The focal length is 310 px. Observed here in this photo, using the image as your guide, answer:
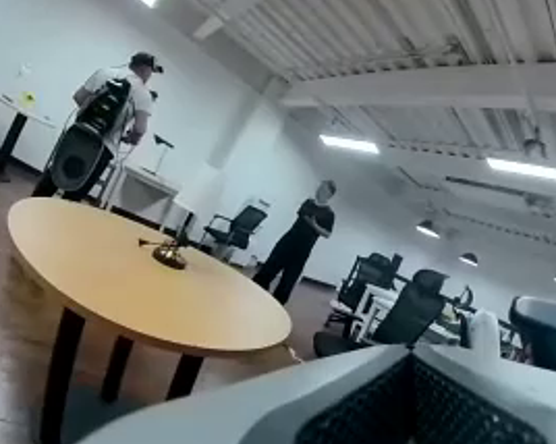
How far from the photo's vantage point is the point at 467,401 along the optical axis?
6.9 cm

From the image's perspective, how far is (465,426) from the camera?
2.72 inches

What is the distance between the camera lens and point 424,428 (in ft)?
0.295

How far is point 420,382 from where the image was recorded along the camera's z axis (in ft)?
0.299

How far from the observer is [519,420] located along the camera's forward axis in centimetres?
5.1
